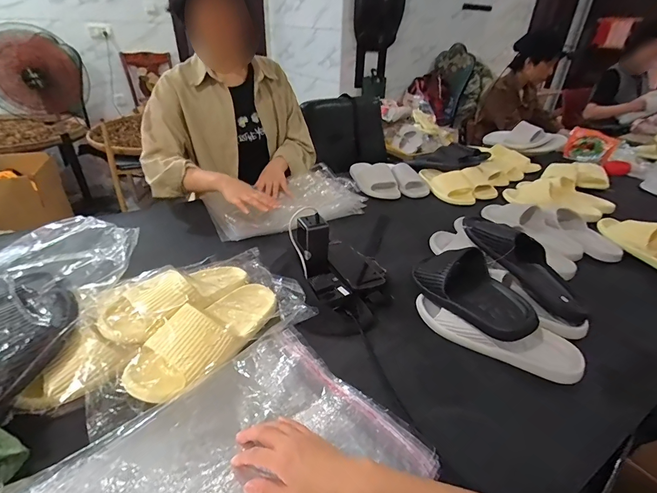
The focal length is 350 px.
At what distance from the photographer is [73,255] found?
1.752 ft

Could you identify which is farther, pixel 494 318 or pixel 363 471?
pixel 494 318

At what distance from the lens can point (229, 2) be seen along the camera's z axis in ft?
3.19

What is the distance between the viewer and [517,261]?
2.230 ft

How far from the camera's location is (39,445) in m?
0.42

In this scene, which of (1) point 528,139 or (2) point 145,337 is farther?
(1) point 528,139

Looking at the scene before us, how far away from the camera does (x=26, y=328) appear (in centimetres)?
45.2

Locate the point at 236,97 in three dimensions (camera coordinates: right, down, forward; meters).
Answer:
(-0.294, -0.474, 1.102)

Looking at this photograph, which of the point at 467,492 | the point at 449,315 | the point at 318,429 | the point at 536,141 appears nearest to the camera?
the point at 467,492

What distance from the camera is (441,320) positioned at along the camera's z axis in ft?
2.00

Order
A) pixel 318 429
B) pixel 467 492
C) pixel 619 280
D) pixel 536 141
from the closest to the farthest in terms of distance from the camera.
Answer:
pixel 467 492 < pixel 318 429 < pixel 619 280 < pixel 536 141

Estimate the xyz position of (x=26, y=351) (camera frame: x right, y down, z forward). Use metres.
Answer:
(-0.391, 0.135, 0.448)

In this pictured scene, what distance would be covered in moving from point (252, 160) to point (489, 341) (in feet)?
3.01

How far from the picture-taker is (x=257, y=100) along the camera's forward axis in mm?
1145

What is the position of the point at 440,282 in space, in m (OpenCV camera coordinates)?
(0.203, 0.065, 0.626)

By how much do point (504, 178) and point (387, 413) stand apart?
109.8 cm

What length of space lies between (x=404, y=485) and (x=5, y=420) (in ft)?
1.58

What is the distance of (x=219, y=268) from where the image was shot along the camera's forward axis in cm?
69.3

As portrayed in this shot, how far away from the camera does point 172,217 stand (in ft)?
3.04

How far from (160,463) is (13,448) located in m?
0.16

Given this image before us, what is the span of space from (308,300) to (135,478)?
0.34m

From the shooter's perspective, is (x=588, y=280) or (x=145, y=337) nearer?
(x=145, y=337)

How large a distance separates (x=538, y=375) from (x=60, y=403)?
27.41 inches
